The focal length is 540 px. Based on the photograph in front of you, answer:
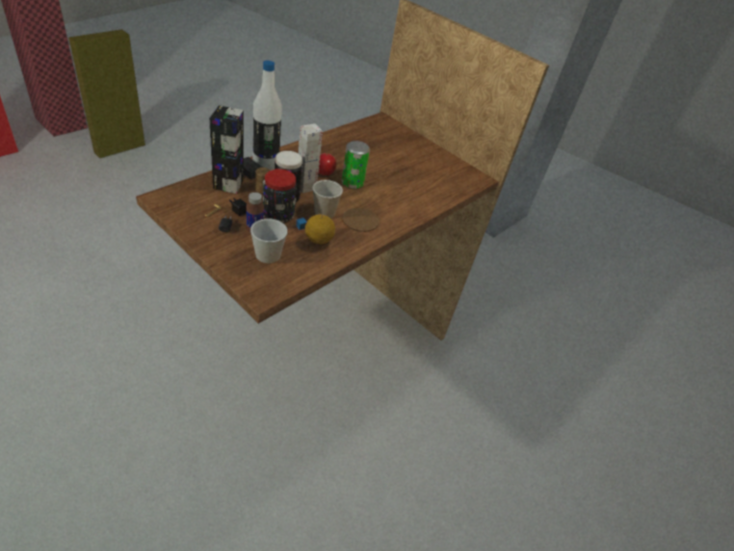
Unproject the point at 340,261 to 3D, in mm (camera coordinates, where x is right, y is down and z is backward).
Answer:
(-65, -34, -1331)

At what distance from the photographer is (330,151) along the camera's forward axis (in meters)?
1.691

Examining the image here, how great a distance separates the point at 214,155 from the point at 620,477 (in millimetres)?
1717

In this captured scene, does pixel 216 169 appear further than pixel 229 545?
No

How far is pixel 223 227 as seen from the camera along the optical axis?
1.331 m

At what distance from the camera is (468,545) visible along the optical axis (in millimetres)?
1659

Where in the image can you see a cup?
[326, 202]

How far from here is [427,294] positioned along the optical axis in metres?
2.181

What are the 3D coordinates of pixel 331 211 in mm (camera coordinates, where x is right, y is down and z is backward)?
(-93, -168, -1427)

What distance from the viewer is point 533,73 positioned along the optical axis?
1.486m

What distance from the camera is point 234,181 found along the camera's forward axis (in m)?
1.438

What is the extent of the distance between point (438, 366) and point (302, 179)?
1015 millimetres

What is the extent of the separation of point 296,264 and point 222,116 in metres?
0.413

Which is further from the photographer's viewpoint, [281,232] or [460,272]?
[460,272]

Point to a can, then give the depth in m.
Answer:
(355, 164), 1.502 m

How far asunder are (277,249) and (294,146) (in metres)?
0.538

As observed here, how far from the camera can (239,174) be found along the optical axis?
1456 millimetres

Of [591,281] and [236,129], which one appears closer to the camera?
[236,129]

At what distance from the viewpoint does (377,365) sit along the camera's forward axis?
2.101 metres

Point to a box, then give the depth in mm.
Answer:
(309, 155), 1436 mm
